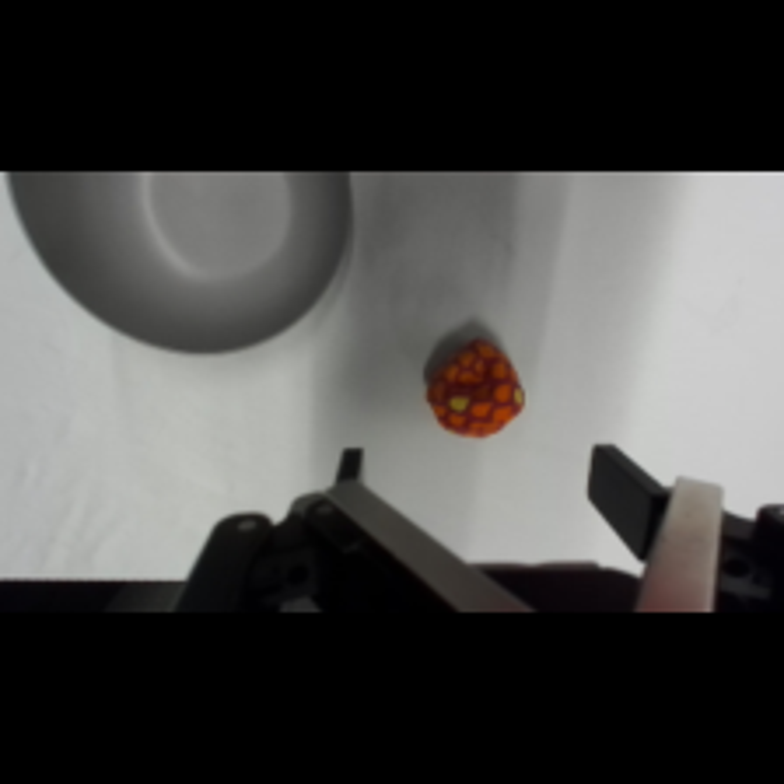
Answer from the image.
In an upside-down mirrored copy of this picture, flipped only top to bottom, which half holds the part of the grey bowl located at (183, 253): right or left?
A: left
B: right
A: left
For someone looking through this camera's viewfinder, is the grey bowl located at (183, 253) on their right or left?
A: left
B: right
A: left
